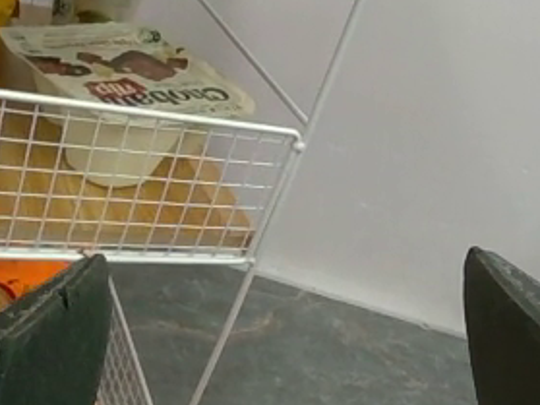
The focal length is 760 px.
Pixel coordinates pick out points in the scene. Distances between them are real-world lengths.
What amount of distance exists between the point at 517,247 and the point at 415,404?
21.5 cm

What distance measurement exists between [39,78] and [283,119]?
1.306 feet

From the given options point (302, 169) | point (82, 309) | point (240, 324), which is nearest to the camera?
point (82, 309)

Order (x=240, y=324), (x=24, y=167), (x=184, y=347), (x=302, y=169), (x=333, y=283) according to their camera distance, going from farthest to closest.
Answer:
(x=333, y=283), (x=302, y=169), (x=240, y=324), (x=184, y=347), (x=24, y=167)

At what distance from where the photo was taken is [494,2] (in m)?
0.69

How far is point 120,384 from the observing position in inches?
24.20

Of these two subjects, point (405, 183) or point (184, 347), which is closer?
point (184, 347)

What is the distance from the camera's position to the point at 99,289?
0.14 metres

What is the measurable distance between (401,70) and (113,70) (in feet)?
1.27

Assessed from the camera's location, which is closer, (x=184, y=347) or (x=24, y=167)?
(x=24, y=167)

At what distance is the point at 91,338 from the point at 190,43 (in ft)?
2.01

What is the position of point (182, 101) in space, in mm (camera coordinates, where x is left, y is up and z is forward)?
(45, 53, 398)

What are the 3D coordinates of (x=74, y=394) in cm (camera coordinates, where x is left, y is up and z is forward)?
(3.2, -3.1, 12.6)

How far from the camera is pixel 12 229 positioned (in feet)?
1.11

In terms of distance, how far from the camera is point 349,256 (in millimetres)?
823

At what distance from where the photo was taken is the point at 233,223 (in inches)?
15.82

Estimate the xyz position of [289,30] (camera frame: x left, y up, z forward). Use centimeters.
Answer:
(-1.9, 16.3, 71.1)

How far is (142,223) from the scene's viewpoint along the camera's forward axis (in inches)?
14.87

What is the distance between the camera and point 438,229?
2.635 ft

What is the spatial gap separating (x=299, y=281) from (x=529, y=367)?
28.16 inches

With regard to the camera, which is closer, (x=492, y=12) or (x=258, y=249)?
(x=258, y=249)

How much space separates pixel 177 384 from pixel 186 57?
0.30 metres

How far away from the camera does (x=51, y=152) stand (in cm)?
37.9
